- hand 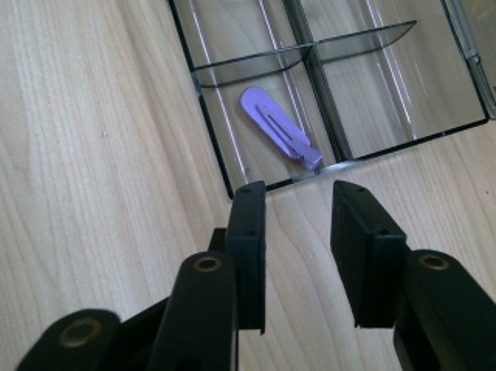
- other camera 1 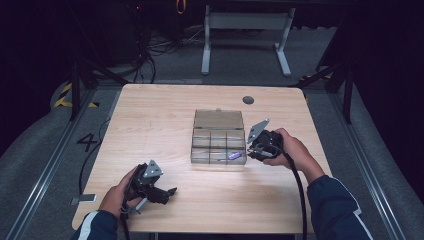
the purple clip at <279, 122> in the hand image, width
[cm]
1.5
